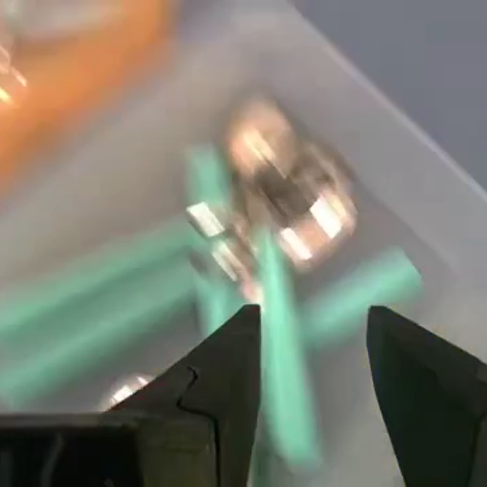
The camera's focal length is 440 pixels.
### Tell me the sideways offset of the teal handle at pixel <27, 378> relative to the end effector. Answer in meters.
0.130 m left

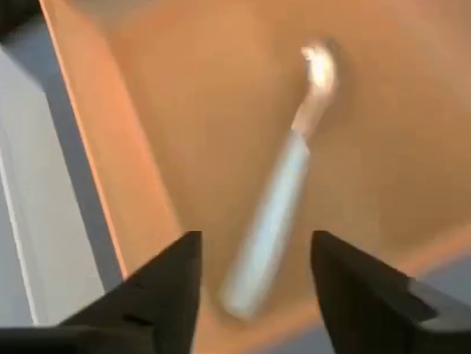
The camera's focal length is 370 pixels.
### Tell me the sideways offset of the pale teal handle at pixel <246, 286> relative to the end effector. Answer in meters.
0.003 m left

